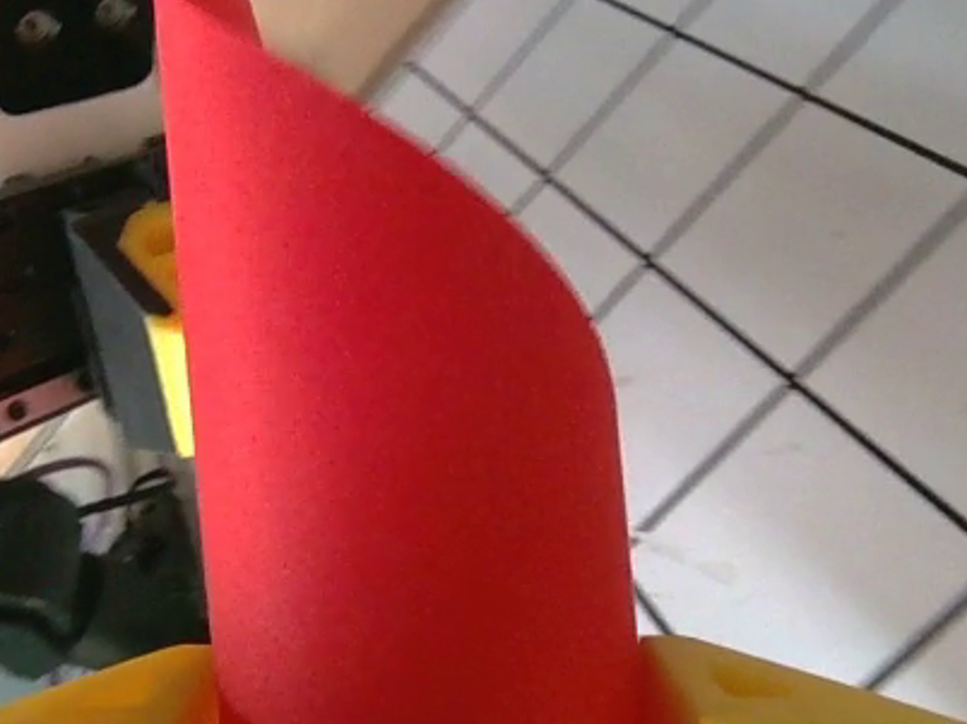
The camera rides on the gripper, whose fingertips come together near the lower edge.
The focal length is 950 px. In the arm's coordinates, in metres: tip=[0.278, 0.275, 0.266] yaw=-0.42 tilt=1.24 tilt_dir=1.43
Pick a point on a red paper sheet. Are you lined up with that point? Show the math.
Red paper sheet: pixel (431, 665)
Spot straight below the gripper: (426, 690)
Error right in the picture ~ 0.013 m
Error up in the picture ~ -0.005 m, after correcting for the viewing angle (in raw pixels, the point is above the landing spot)
Picture right, in the arm's axes = (cos(yaw), sin(yaw)) = (cos(-0.42), sin(-0.42)) = (0.913, -0.408)
Picture up, in the arm's axes = (-sin(yaw), cos(yaw)) = (0.408, 0.913)
Move = error right * picture right + error up * picture up = 0.013 * (0.913, -0.408) + (-0.005) * (0.408, 0.913) = (0.010, -0.010) m
Target = tip + move = (0.278, 0.275) + (0.010, -0.010) = (0.288, 0.265) m
Distance to move = sqrt(0.010**2 + (-0.010)**2) = 0.014 m
Lined up (within 0.02 m)? 0.014 < 0.02, so yes
